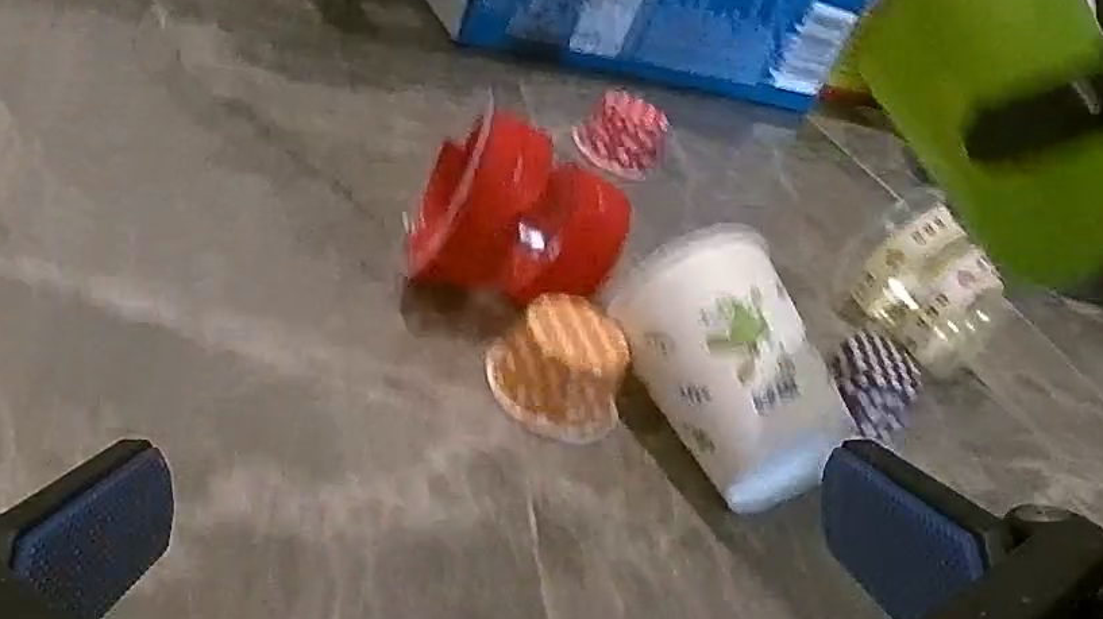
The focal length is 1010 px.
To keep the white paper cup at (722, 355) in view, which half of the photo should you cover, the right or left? Left
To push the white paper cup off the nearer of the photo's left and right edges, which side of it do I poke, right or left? Left
